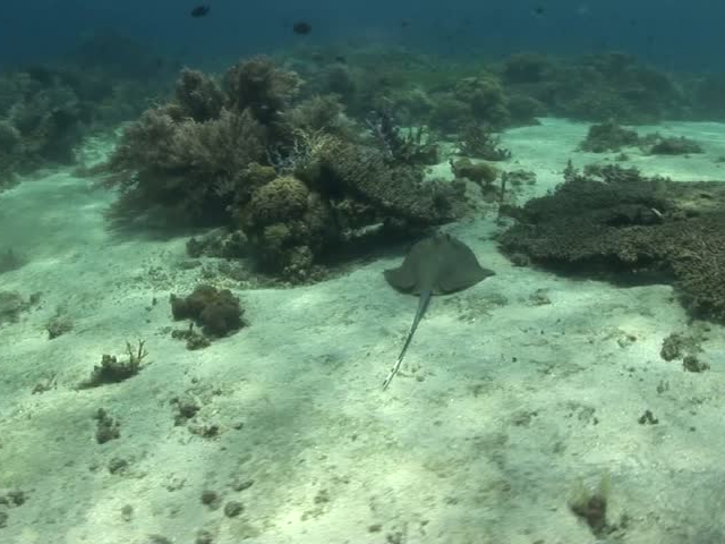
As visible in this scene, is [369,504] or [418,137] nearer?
[369,504]

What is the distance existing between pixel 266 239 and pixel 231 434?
3841 mm

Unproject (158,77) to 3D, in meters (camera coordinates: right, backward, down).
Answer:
(-13.36, -35.88, -12.77)

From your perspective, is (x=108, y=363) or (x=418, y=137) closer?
(x=108, y=363)

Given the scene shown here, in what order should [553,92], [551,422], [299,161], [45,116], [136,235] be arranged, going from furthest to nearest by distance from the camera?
[553,92], [45,116], [136,235], [299,161], [551,422]

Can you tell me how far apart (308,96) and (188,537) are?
18.1 metres

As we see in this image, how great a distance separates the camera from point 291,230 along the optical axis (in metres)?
8.30

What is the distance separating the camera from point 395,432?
186 inches

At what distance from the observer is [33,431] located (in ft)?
18.5

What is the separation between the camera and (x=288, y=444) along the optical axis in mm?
4828

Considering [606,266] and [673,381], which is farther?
[606,266]

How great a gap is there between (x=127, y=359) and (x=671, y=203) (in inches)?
331

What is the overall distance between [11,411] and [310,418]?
3.49 meters

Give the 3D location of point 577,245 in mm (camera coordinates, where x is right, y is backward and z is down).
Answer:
(3076, -7438, -381)

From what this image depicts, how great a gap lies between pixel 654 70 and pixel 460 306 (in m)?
29.0

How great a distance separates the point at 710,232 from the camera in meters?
6.74

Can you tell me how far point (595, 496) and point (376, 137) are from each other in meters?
8.49

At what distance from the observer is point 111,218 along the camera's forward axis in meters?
12.2

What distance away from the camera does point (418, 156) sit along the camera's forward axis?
12.5 m

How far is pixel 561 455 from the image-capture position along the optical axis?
4193 millimetres

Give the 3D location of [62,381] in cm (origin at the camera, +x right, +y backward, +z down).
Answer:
(-353, -652, 129)

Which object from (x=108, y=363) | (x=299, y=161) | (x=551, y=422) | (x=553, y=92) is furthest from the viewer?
(x=553, y=92)

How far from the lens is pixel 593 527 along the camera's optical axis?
354 centimetres
